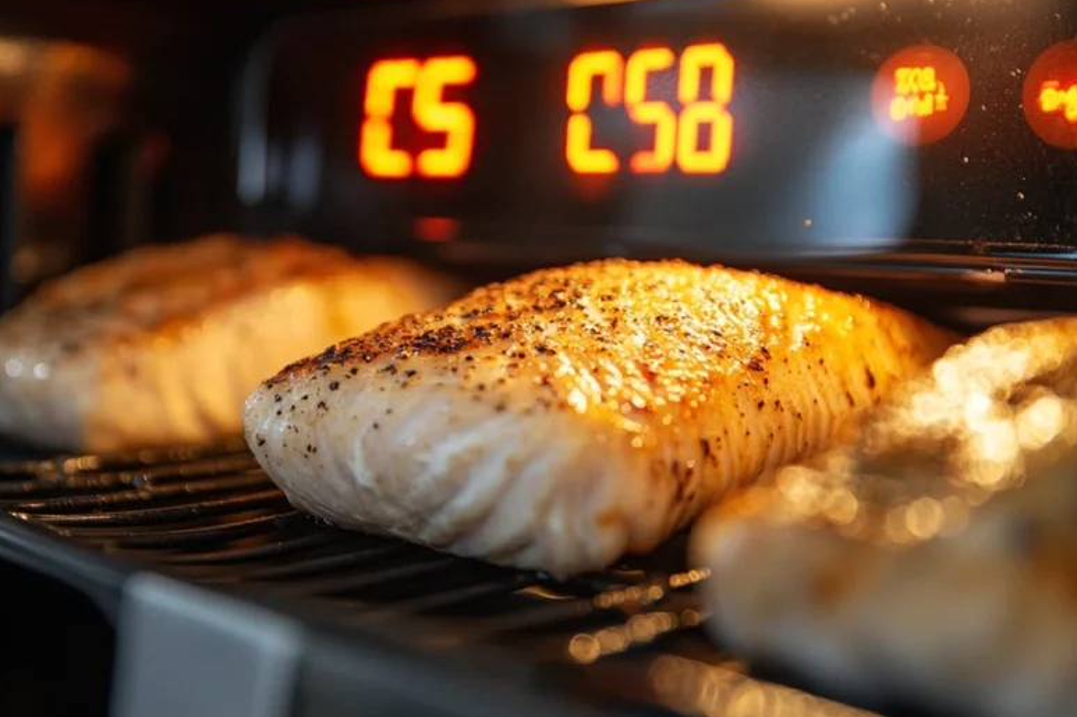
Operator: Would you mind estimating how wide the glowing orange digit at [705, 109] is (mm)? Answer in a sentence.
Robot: A grasp on the glowing orange digit at [705, 109] requires a jaw opening of about 12mm.
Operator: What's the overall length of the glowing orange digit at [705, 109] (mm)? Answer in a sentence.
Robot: Measured end to end, the glowing orange digit at [705, 109] is approximately 33mm.
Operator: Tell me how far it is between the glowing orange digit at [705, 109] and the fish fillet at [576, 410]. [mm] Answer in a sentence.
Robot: Measured in 3D, the distance from the glowing orange digit at [705, 109] to the fish fillet at [576, 410] is 142mm.
